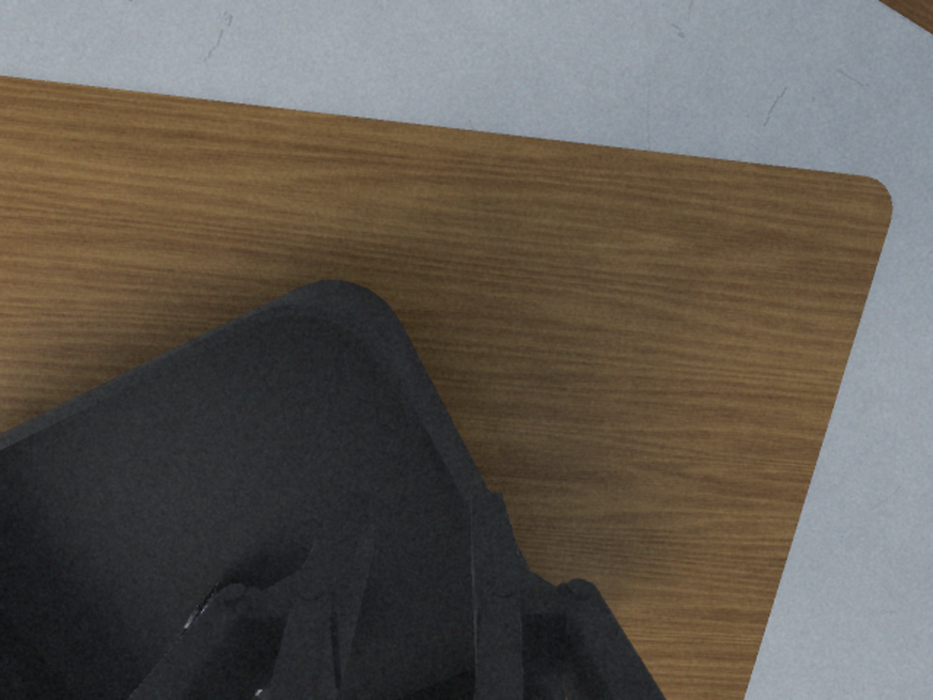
Straight-line range from the fingertips to the tray at (241, 502): 9.1 centimeters.
For the tool tip to get to the point at (929, 258), move it 17.4 centimeters right, 6.3 centimeters up and 5.9 centimeters forward.
Among the point at (333, 53) and the point at (449, 177), the end effector's fingertips are closer to the point at (449, 177).
